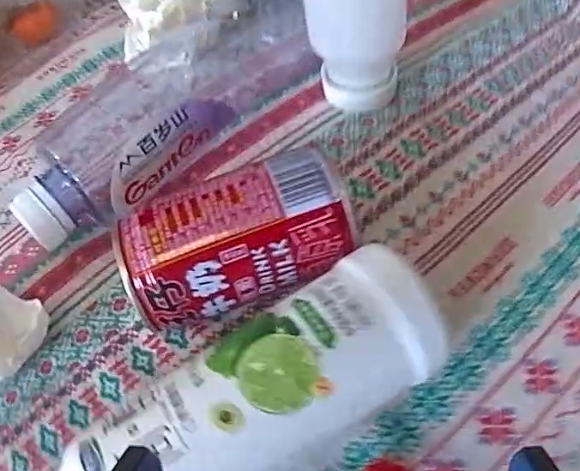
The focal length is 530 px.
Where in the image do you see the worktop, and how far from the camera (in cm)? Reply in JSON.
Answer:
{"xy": [528, 190], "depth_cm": 21.8}

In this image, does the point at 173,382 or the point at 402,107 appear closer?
the point at 173,382

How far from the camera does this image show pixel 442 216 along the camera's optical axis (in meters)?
0.215

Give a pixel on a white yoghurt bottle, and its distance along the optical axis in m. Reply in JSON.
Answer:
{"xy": [269, 378], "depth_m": 0.138}

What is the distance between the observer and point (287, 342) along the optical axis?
0.468ft

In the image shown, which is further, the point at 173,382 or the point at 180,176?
the point at 180,176

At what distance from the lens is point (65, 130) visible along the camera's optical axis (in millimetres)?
203

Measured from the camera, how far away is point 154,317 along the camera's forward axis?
17.4cm

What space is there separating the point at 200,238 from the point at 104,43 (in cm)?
23.4

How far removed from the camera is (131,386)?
186 mm

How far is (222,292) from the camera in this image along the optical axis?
0.176 m

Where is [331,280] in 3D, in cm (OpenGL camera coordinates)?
(1.2, -1.3, -15.7)

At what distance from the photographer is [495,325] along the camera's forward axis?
0.603ft

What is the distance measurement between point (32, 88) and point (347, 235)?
0.258 m

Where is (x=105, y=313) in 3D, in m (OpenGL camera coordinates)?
(-0.077, -0.030, -0.208)

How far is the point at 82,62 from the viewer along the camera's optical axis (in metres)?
0.322

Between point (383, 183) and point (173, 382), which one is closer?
point (173, 382)

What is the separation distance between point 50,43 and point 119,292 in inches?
9.49

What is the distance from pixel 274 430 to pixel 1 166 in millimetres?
240

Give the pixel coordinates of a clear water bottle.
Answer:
[117, 164]

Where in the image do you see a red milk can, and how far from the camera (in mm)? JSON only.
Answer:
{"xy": [235, 241], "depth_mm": 170}
